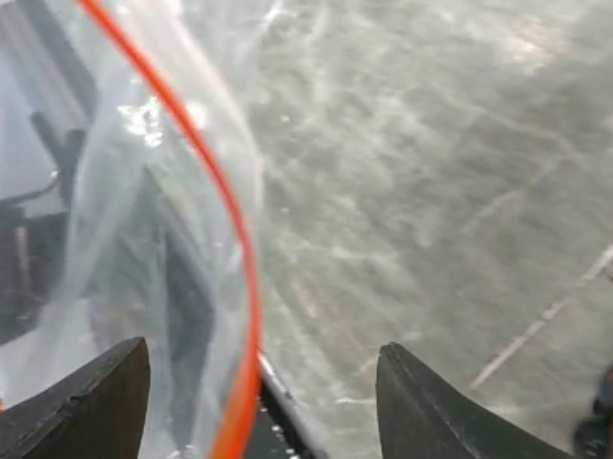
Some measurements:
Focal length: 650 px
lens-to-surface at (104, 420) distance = 0.110 m
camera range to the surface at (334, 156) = 0.292 m
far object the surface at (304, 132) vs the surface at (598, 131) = the surface at (304, 132)
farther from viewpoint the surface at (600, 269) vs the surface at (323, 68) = the surface at (323, 68)
